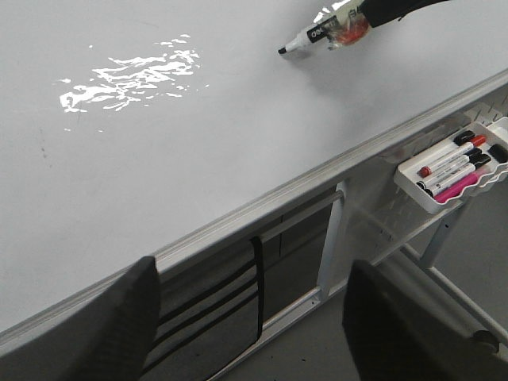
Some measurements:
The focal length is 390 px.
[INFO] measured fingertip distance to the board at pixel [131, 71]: 23.1 centimetres.
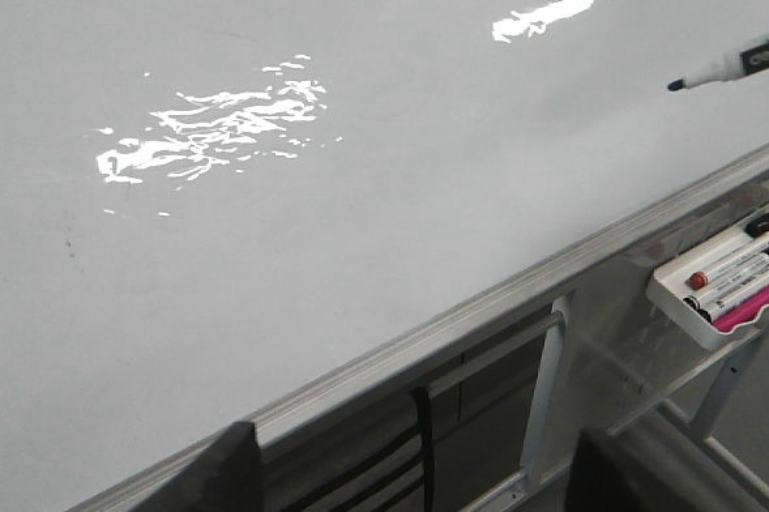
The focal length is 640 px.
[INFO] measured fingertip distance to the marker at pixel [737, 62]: 24.7 centimetres.
